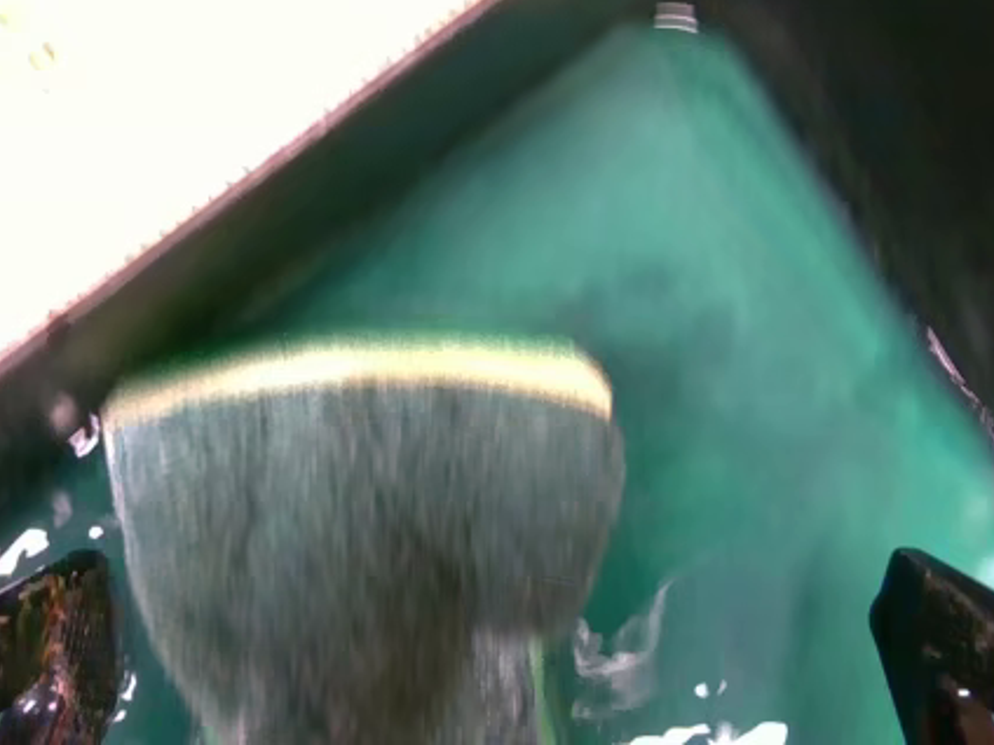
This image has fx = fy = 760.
[request] As seen from the wrist camera, should the dark green tray at (734, 275) be pushed left or right so that it lines up with the gripper?
[reply] left
[request] Direction check: does moving the grey-green sponge at (362, 535) to the dark green tray at (734, 275) mean going left or right in the image?
[reply] right
[request] In image coordinates, must the grey-green sponge at (362, 535) move up or down to reach the dark green tray at (734, 275)?
[reply] up
